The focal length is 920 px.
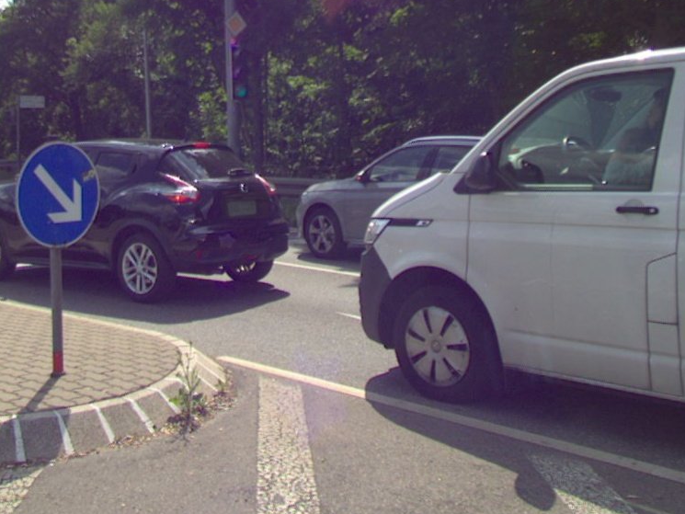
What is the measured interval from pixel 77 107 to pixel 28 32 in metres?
4.14

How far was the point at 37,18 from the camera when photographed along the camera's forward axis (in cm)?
3795

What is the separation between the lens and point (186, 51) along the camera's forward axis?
23279mm

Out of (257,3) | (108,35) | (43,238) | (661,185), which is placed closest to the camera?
(661,185)

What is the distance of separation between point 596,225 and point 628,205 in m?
0.18

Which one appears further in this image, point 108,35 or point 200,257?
point 108,35

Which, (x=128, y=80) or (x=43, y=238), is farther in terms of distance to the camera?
(x=128, y=80)

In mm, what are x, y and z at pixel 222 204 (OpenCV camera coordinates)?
(-1148, -479, 8639)

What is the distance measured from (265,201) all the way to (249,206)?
167mm

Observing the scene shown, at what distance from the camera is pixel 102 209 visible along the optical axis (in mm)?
5249

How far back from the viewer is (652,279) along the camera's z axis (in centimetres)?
452

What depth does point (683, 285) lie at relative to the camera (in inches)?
173

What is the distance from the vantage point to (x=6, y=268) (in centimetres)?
988

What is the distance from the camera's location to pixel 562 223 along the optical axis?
4.82 meters

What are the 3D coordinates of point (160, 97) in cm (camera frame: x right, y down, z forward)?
(-607, -516, 2981)

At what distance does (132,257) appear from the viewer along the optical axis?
28.1 ft

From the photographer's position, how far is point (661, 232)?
449 cm

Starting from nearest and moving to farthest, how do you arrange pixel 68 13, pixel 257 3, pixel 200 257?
1. pixel 200 257
2. pixel 257 3
3. pixel 68 13

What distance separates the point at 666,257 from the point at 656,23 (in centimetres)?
1226

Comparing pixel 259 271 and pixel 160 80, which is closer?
pixel 259 271

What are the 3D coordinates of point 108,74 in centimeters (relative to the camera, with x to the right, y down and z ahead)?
(-823, -616, 3104)

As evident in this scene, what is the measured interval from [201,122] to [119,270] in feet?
82.3

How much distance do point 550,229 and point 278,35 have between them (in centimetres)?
1740
